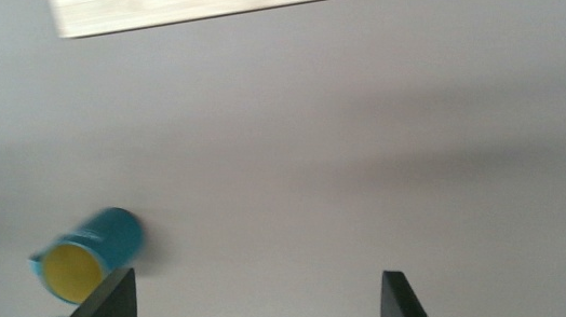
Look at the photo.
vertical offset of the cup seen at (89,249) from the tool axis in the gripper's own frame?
10.8 cm down
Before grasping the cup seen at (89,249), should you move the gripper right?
no
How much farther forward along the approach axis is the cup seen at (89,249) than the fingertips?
28.5 cm
